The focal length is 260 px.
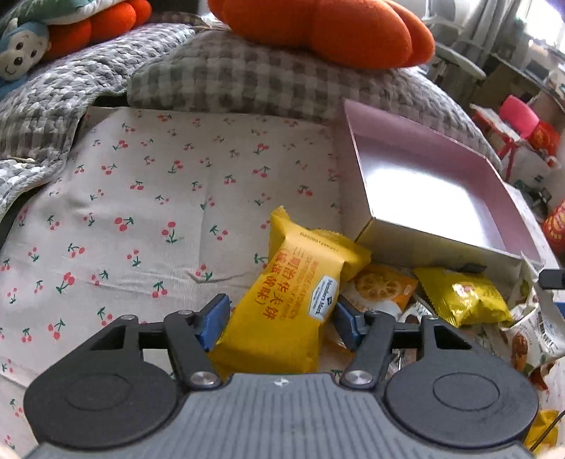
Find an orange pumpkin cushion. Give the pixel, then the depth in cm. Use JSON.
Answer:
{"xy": [328, 28], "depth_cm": 22.7}

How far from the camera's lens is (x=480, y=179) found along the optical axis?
0.308m

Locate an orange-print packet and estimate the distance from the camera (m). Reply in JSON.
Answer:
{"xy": [379, 287], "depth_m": 0.169}

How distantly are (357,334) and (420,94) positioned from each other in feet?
1.295

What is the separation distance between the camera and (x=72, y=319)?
13.0cm

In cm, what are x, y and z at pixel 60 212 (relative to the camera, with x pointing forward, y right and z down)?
(16.8, -19.1, -2.4)

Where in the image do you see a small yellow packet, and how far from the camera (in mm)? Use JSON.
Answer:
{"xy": [462, 296], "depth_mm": 155}

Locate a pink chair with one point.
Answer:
(519, 117)

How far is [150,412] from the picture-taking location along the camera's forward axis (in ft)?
0.144

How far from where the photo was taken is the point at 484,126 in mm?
1263

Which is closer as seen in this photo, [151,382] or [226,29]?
[151,382]

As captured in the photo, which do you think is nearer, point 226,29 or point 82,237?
point 82,237

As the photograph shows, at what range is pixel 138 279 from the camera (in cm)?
15.9

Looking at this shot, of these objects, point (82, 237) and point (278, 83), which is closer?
point (82, 237)

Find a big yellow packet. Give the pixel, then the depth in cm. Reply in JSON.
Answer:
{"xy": [292, 300], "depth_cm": 12.7}

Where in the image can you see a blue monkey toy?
[17, 53]

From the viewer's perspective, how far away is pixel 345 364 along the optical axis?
5.95 inches

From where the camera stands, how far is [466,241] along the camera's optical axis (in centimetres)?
16.6

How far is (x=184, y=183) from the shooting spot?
21.6 cm

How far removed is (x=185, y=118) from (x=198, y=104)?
0.023 m

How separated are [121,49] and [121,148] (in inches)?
9.75

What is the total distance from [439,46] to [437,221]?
5.598 ft

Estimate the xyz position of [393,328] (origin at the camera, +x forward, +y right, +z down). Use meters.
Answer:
(0.084, 0.041, 0.032)
